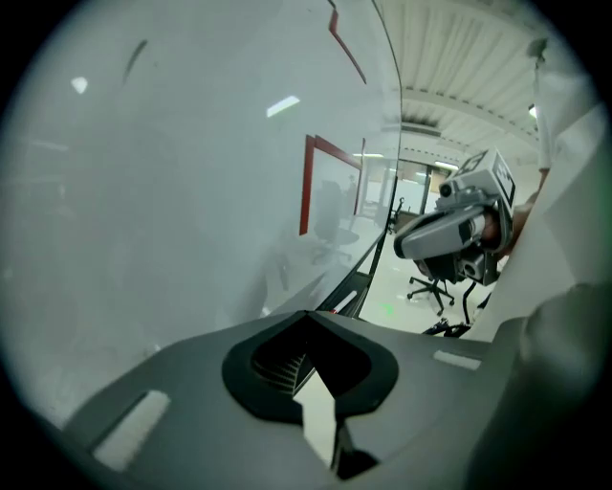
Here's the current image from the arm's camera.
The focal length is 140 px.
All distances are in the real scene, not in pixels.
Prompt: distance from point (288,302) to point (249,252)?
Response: About 0.080 m

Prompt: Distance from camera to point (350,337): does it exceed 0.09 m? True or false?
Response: False

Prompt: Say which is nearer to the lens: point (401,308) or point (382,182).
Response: Point (382,182)

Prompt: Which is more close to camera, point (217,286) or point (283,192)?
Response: Point (217,286)

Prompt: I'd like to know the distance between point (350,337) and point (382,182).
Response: About 0.433 m

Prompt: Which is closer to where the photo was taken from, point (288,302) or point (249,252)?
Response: Point (249,252)

